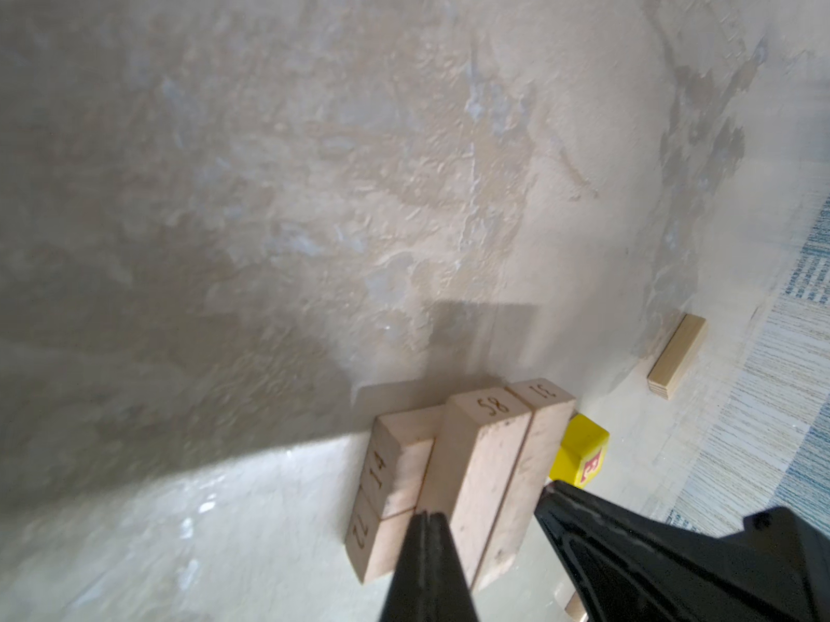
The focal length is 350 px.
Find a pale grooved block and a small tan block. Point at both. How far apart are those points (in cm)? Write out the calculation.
Pale grooved block: pixel (485, 424), depth ≈ 9.5 cm
Small tan block: pixel (402, 439), depth ≈ 10.2 cm
Gap in the image plane ≈ 2.4 cm
Depth gap = 10.2 - 9.5 = 0.7 cm
Straight-line distance = sqrt(gap in the image plane^2 + depth gap^2) = sqrt(2.4^2 + 0.7^2) = 2.5 cm
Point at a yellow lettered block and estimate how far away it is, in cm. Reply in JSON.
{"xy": [578, 463], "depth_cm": 18.2}
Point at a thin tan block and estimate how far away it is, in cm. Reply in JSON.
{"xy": [678, 355], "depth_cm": 26.4}
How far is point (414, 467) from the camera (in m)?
0.105
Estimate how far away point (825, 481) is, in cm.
54.9
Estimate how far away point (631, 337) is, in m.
0.220
